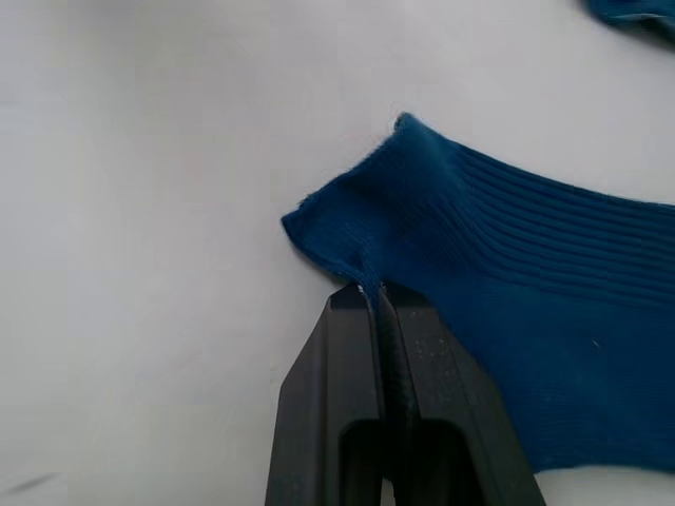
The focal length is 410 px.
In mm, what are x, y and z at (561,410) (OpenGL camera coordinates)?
(50, -34, -91)

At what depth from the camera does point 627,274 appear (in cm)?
11.4

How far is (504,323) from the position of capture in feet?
0.334

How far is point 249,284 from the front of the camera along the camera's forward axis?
0.327ft

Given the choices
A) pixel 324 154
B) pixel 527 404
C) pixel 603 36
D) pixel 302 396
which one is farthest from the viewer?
pixel 603 36

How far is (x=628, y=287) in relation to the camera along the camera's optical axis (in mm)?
113

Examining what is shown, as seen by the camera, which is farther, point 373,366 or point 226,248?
point 226,248

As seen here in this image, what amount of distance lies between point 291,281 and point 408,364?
4.5cm

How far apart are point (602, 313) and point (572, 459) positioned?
4.2cm

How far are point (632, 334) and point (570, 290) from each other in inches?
0.75

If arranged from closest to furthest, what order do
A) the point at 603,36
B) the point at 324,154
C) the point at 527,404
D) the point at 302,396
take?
the point at 302,396 < the point at 527,404 < the point at 324,154 < the point at 603,36

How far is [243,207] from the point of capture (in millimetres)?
106

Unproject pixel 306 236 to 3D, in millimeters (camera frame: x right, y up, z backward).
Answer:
(-7, 5, -105)

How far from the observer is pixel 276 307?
0.099m

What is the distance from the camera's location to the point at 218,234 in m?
0.103

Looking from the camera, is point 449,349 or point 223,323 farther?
point 223,323

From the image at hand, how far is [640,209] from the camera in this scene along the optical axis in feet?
0.391

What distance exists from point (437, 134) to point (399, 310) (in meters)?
0.068

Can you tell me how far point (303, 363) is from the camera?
6.7 centimetres

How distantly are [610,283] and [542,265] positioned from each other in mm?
20

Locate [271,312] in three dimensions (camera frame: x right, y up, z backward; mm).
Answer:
(-15, -14, -98)

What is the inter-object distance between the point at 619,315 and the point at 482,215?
0.045m
